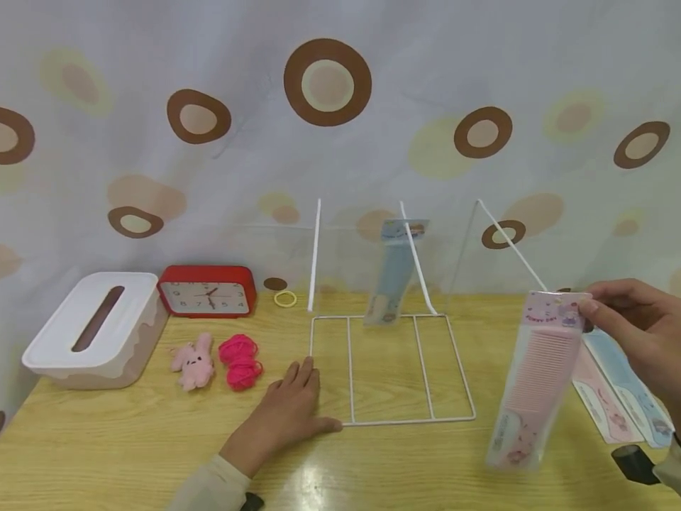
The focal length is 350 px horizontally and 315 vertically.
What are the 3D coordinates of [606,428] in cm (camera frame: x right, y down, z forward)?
(39.6, 28.6, 48.9)

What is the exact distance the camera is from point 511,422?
14.43 inches

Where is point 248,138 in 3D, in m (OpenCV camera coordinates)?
(-0.116, -0.166, 0.465)

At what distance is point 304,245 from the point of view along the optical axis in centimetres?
61.3

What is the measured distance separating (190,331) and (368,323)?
312 millimetres

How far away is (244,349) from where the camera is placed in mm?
568

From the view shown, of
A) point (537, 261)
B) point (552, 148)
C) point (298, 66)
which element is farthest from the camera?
point (537, 261)

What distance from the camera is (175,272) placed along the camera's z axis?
0.627 metres

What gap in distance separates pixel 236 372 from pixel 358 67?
0.488 metres

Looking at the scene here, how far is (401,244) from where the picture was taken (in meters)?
0.460

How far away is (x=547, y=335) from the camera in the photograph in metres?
0.322

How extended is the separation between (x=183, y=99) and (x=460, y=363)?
57.2 centimetres

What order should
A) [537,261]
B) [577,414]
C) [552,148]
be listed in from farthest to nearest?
1. [537,261]
2. [577,414]
3. [552,148]

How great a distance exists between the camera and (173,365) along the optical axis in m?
0.578

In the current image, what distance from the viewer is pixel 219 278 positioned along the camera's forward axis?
621 mm

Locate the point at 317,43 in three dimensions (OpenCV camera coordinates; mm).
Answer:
(-23, -246, 374)

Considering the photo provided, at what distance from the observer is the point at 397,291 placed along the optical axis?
0.534 meters

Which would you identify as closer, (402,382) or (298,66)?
(298,66)

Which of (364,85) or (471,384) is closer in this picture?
(364,85)

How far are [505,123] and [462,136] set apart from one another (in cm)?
5.6

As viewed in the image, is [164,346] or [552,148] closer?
[552,148]

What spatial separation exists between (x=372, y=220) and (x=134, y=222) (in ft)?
1.181

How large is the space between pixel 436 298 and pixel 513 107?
14.86 inches
